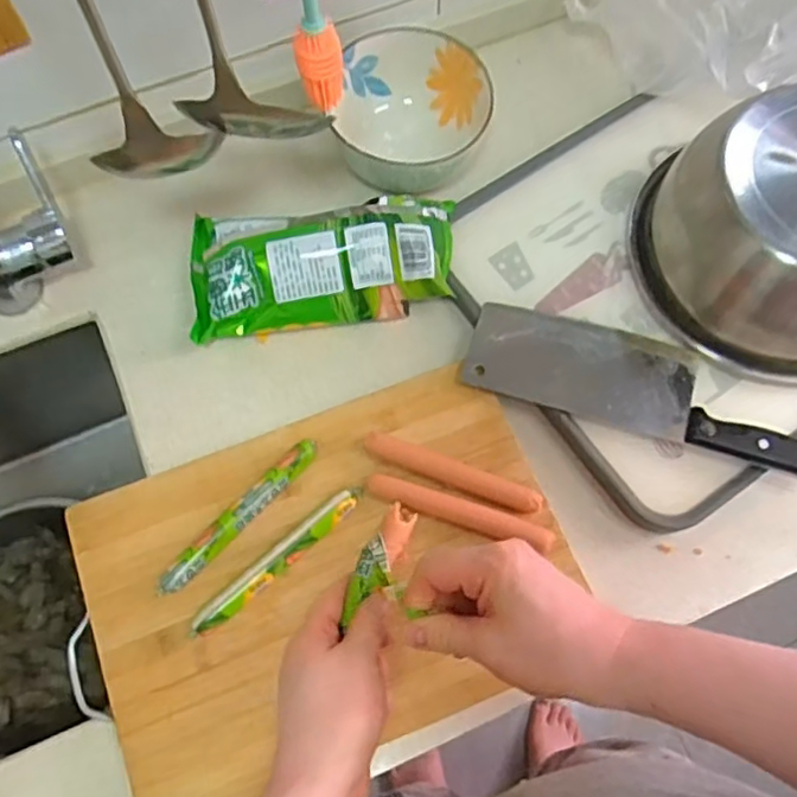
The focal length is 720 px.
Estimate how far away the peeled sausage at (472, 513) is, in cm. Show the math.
Endpoints: (367, 481), (554, 544)
Physical span: about 15.6 cm
Span in pixels = sqrt((554 - 367)^2 + (544 - 481)^2) = 197 px
Distance = focal length * physical span / span in pixels = 720 * 15.6 / 197 = 57.0 cm
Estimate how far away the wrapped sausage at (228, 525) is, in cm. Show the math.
Endpoints: (161, 590), (314, 442)
Physical span: about 16.5 cm
Span in pixels = sqrt((314 - 161)^2 + (590 - 442)^2) = 213 px
Distance = focal length * physical span / span in pixels = 720 * 16.5 / 213 = 55.8 cm
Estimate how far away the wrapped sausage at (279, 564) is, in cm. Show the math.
Endpoints: (194, 632), (357, 492)
Physical span: about 16.3 cm
Span in pixels = sqrt((357 - 194)^2 + (632 - 492)^2) = 215 px
Distance = focal length * physical span / span in pixels = 720 * 16.3 / 215 = 54.6 cm
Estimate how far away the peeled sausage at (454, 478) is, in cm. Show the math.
Endpoints: (366, 440), (542, 508)
Physical span: about 15.1 cm
Span in pixels = sqrt((542 - 366)^2 + (508 - 440)^2) = 189 px
Distance = focal length * physical span / span in pixels = 720 * 15.1 / 189 = 57.5 cm
